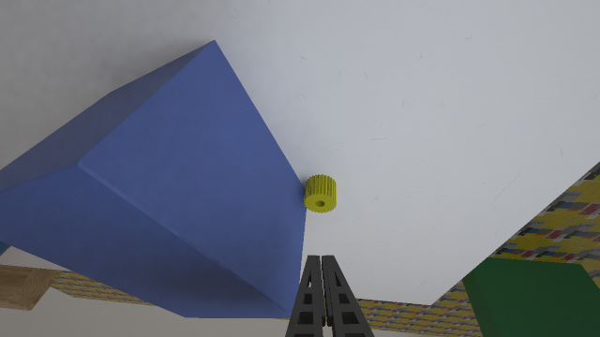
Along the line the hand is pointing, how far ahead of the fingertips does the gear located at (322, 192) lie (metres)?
About 0.06 m, forward only.
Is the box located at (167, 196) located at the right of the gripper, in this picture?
no
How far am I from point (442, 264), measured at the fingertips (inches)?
Estimated at 9 in.
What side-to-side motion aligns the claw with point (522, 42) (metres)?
Just about 0.09 m right.
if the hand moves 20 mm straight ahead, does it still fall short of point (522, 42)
yes
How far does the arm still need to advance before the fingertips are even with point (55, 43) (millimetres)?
I'd say 65 mm.
